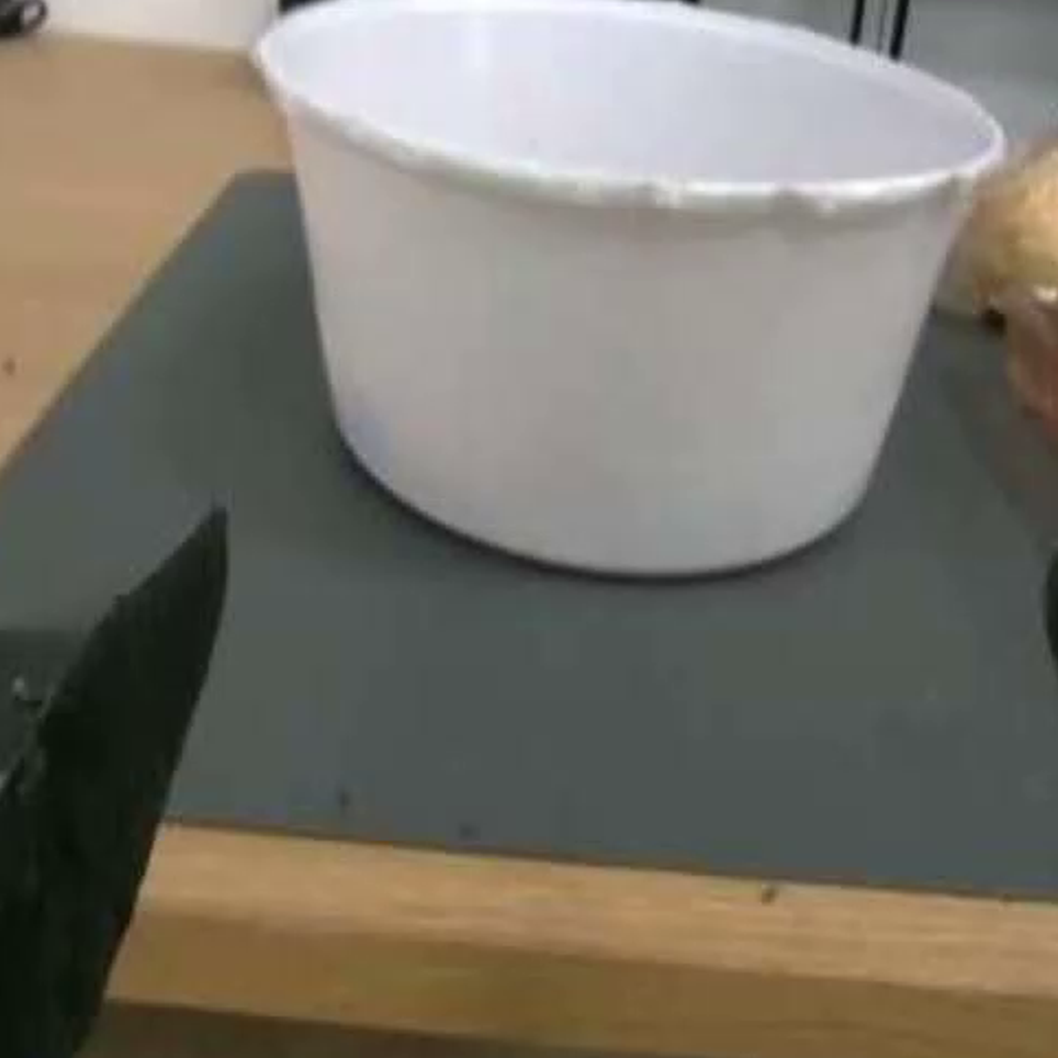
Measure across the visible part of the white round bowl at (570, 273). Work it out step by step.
Real size ≈ 17.4 cm
Endpoints: (306, 218), (914, 345)
Apparent size = √((914 - 306)² + (345 - 218)²) = 621 px
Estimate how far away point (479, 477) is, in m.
0.294
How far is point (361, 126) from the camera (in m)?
0.258
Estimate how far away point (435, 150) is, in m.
0.249
